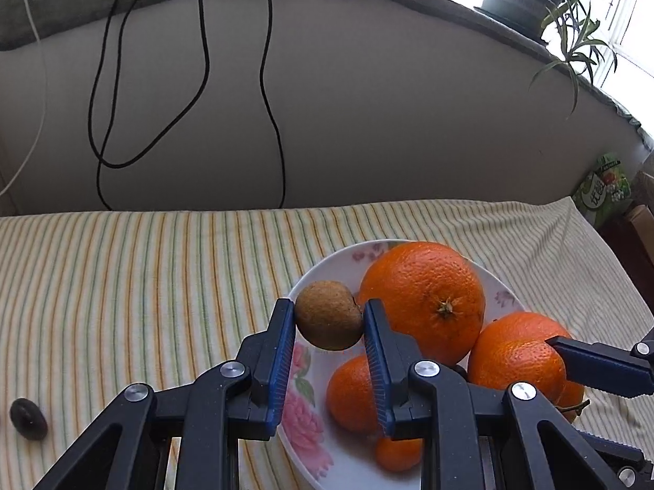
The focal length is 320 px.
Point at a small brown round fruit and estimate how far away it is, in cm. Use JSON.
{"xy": [329, 315], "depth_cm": 10.9}
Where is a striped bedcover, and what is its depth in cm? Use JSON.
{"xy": [126, 296], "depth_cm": 16.4}
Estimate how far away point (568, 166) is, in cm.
59.1
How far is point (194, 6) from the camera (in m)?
0.225
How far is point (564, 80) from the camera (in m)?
0.404
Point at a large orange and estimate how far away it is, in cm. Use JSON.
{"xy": [425, 299], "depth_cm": 14.3}
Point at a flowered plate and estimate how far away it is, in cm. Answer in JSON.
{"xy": [336, 464], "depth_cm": 11.2}
